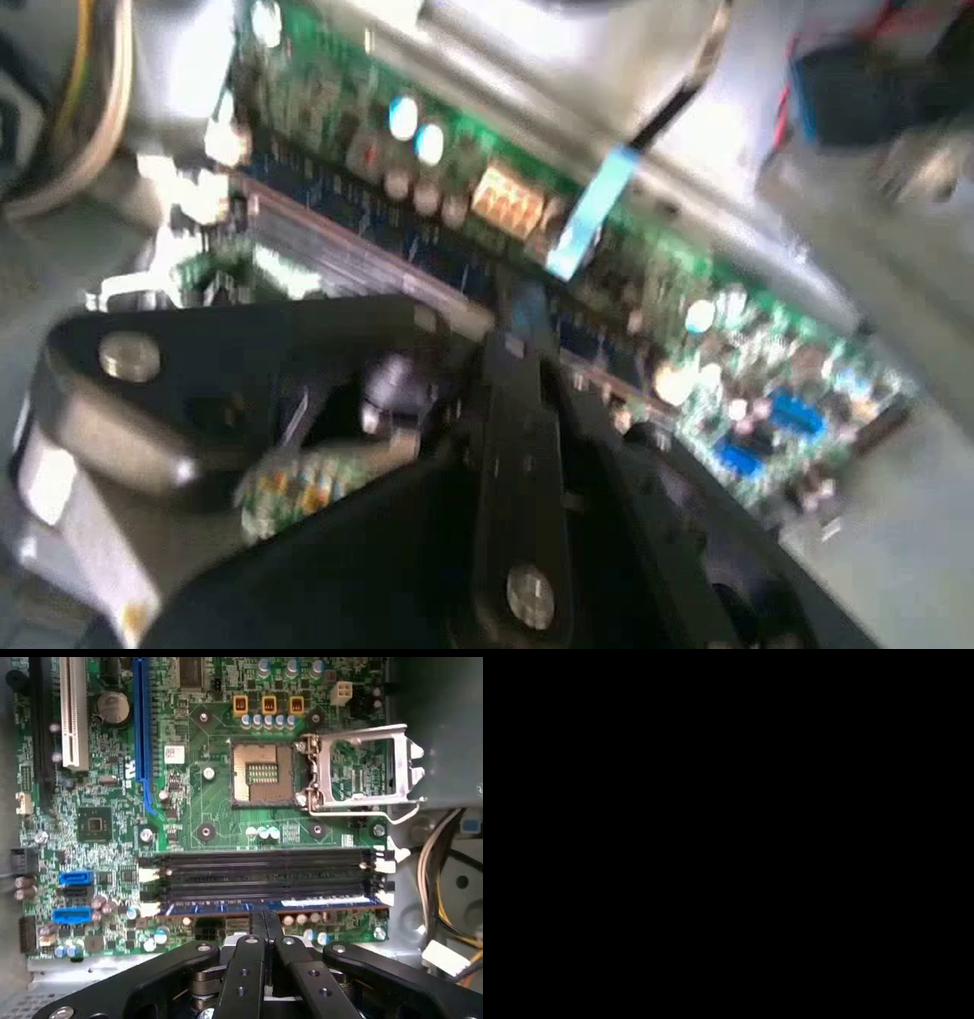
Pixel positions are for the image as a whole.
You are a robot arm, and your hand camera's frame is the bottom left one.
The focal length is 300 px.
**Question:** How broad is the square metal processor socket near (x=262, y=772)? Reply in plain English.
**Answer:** Width-wise, the square metal processor socket near (x=262, y=772) comes in at 0.040m.

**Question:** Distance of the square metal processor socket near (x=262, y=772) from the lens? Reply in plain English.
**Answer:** The square metal processor socket near (x=262, y=772) lies at roughly 0.198m from the camera.

